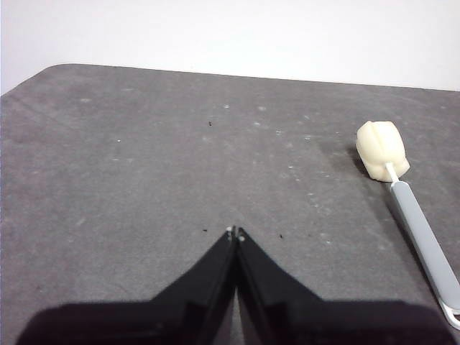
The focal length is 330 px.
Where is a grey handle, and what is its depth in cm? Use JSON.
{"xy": [444, 283], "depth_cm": 26.4}
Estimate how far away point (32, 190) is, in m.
0.336
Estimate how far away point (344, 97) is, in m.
0.687
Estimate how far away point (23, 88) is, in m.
0.575
